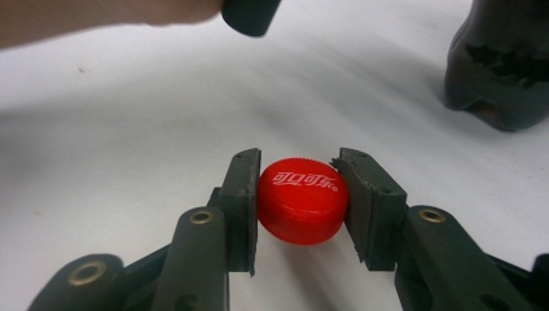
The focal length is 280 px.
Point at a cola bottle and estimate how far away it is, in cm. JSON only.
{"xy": [496, 80], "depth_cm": 12.2}
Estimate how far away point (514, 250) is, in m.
0.107
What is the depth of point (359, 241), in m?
0.079
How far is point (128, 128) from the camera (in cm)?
17.6
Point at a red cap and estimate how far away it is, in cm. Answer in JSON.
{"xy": [302, 188], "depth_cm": 8.1}
